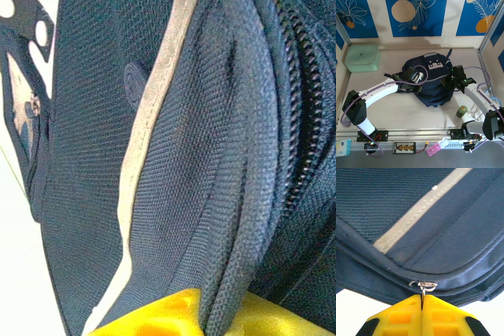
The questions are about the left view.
The gripper's vertical error to the zipper track near (305, 104), expressed in its own frame, is 0.058 meters up.
The z-distance from the camera to the zipper track near (305, 104) is 0.073 meters.
Measured sideways from the fingers, the position of the zipper track near (305, 104) is 0.021 meters to the right.
